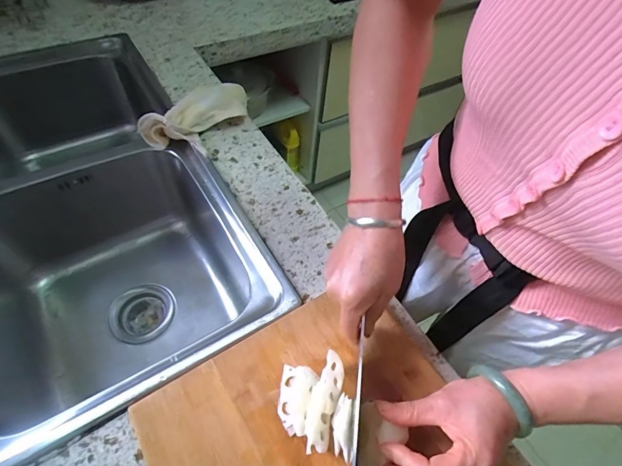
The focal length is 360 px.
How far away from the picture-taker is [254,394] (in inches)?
14.77

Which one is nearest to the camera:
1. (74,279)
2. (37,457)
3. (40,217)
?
(37,457)

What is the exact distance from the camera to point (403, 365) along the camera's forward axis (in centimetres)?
40.2

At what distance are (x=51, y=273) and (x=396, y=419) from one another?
2.080ft

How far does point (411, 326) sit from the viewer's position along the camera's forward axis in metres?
0.46

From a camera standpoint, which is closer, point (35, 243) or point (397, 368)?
point (397, 368)

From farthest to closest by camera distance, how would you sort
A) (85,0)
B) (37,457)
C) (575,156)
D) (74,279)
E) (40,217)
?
(85,0), (74,279), (40,217), (37,457), (575,156)

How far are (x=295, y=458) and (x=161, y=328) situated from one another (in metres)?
0.39

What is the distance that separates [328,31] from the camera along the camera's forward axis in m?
0.96

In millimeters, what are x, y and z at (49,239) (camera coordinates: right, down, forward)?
(-447, 12, 616)

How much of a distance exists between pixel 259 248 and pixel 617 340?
41.2cm

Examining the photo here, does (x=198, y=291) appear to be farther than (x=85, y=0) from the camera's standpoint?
No

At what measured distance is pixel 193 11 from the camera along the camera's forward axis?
2.895 ft

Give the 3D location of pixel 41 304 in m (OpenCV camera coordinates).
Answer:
(-0.469, 0.124, 0.627)

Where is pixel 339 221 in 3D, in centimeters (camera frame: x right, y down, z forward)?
(12.3, -4.9, 152.4)

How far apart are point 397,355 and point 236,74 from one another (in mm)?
949

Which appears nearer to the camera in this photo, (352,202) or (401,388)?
(352,202)

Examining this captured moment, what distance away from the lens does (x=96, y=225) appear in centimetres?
65.7

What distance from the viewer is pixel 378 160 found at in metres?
0.33

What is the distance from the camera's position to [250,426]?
14.08 inches

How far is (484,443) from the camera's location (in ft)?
0.93

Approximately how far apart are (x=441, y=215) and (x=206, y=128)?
0.43 meters

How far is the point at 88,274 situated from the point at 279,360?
1.575 ft
